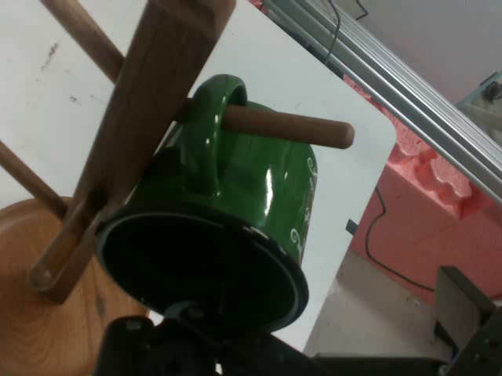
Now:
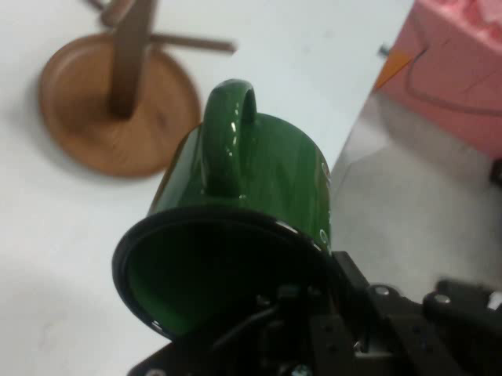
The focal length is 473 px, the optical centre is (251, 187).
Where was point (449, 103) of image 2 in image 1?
[399, 253]
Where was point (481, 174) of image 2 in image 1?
[428, 325]
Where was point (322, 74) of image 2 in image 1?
hidden
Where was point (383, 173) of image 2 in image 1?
[332, 319]
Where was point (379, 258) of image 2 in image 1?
out of view
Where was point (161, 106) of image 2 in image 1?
[104, 286]
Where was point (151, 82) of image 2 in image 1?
[96, 255]
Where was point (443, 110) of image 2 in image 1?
[392, 258]
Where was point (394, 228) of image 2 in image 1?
out of view
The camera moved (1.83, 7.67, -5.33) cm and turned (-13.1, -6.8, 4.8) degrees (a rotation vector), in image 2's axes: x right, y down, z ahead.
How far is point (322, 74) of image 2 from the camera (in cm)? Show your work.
Match in image 1: hidden, so can't triangulate
Depth ≈ 54.4 cm
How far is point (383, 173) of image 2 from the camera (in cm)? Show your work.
Match in image 1: (332, 319)
Lens distortion: small
With the camera's turn undone = (332, 319) rotated by (13.1, 6.8, -4.8) degrees = (394, 200)
Parallax in y = 200 − 173 = 27 px
Pixels from centre = 200 − 187 = 13 px
Depth = (focal length × move down − pixels from centre × move ahead) ÷ parallax = (473 × 7.67 − 13 × (-5.33)) ÷ 27 = (3627.91 − (-69.29)) ÷ 27 = 3697.2 ÷ 27 = 136.9 cm
